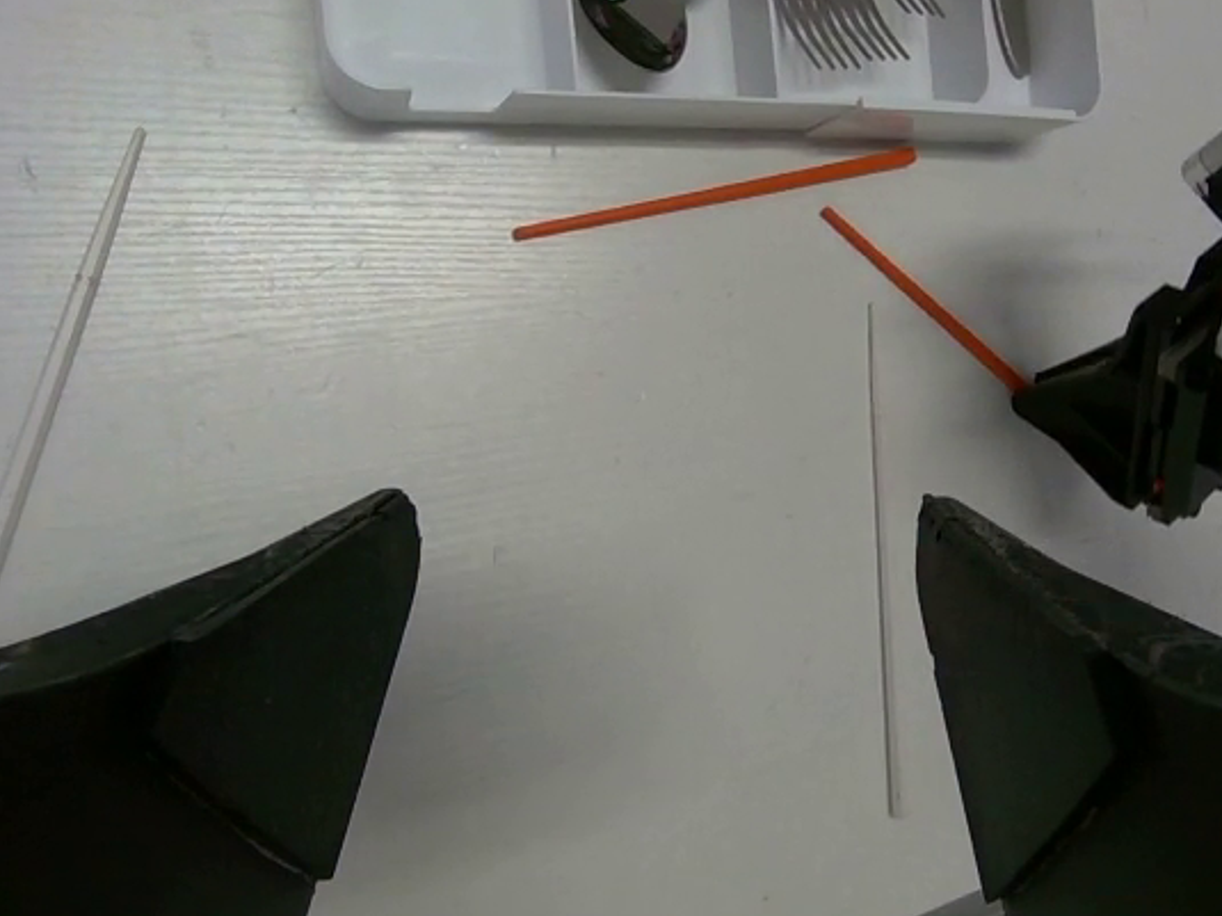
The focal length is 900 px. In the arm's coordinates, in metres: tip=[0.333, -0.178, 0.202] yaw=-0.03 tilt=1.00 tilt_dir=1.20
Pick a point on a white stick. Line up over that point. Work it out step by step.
White stick: at (35, 430)
Where the gripper would land: (437, 473)
Error right in the picture ≈ -0.119 m
Error up in the picture ≈ 0.014 m
Picture right, in the arm's axes = (cos(yaw), sin(yaw)) = (cos(-0.03), sin(-0.03)) = (1.000, -0.030)
Picture up, in the arm's axes = (-sin(yaw), cos(yaw)) = (0.030, 1.000)
Move = error right × picture right + error up × picture up = -0.119 × (1.000, -0.030) + 0.014 × (0.030, 1.000) = (-0.119, 0.018) m
Goal = tip + move = (0.333, -0.178) + (-0.119, 0.018) = (0.214, -0.160) m
Distance to move = √((-0.119)² + 0.018²) = 0.120 m
Lined up before the move (within 0.02 m)? 0.120 ≥ 0.02, so no
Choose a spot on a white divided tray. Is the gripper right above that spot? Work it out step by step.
White divided tray: at (451, 19)
Where the gripper would land: (437, 473)
Error right in the picture ≈ 0.001 m
Error up in the picture ≈ 0.161 m
Picture right, in the arm's axes = (cos(yaw), sin(yaw)) = (cos(-0.03), sin(-0.03)) = (1.000, -0.030)
Picture up, in the arm's axes = (-sin(yaw), cos(yaw)) = (0.030, 1.000)
Move = error right × picture right + error up × picture up = 0.001 × (1.000, -0.030) + 0.161 × (0.030, 1.000) = (0.006, 0.161) m
Goal = tip + move = (0.333, -0.178) + (0.006, 0.161) = (0.339, -0.017) m
Distance to move = √(0.006² + 0.161²) = 0.161 m
Lined up (within 0.02 m)? 0.161 ≥ 0.02, so no
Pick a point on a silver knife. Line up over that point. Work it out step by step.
Silver knife: at (1015, 49)
Where the gripper would land: (437, 473)
Error right in the picture ≈ 0.265 m
Error up in the picture ≈ 0.200 m
Picture right, in the arm's axes = (cos(yaw), sin(yaw)) = (cos(-0.03), sin(-0.03)) = (1.000, -0.030)
Picture up, in the arm's axes = (-sin(yaw), cos(yaw)) = (0.030, 1.000)
Move = error right × picture right + error up × picture up = 0.265 × (1.000, -0.030) + 0.200 × (0.030, 1.000) = (0.271, 0.192) m
Goal = tip + move = (0.333, -0.178) + (0.271, 0.192) = (0.604, 0.014) m
Distance to move = √(0.271² + 0.192²) = 0.332 m
Lined up before the move (within 0.02 m)? 0.332 ≥ 0.02, so no
